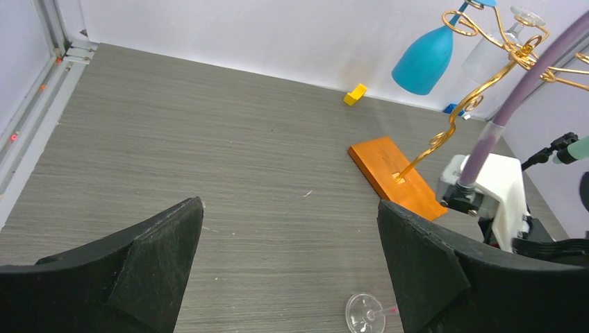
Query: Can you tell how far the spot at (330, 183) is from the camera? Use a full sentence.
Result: The distance from the camera to the spot at (330, 183) comes out to 0.589 m.
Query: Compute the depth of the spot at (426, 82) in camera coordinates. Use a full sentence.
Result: The depth of the spot at (426, 82) is 0.527 m.
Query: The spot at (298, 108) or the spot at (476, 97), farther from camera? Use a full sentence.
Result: Comparing how far the spot at (298, 108) and the spot at (476, 97) are from the camera, the farther is the spot at (298, 108).
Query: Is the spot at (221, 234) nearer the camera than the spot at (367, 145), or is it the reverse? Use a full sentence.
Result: In the comparison between the spot at (221, 234) and the spot at (367, 145), the closer to the camera is the spot at (221, 234).
